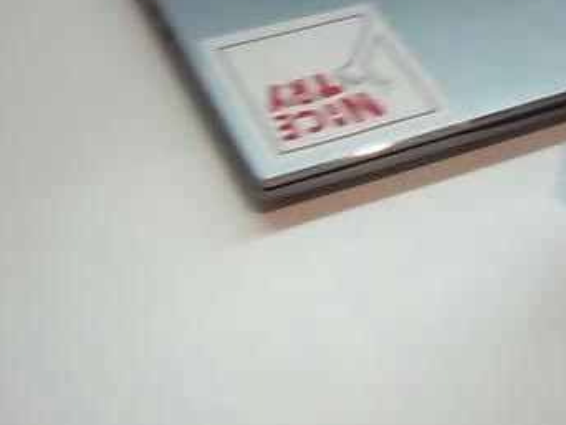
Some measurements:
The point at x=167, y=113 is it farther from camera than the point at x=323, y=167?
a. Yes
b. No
a
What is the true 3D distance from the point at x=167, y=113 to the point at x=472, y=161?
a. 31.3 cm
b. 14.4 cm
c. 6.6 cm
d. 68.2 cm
b
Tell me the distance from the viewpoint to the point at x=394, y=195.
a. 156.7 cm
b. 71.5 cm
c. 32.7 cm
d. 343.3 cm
c
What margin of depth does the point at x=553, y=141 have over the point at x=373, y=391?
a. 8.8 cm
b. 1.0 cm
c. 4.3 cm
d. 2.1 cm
a
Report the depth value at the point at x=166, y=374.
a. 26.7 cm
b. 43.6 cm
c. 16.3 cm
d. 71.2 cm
a
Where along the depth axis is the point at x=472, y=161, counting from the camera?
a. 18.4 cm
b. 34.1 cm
b
